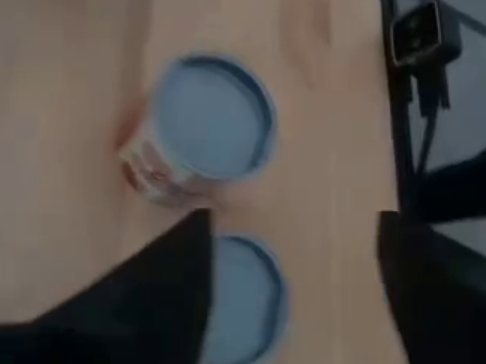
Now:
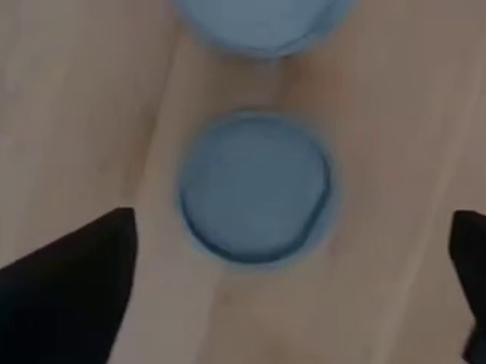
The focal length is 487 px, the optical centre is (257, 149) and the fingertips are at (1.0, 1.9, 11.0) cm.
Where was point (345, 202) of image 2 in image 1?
[293, 295]
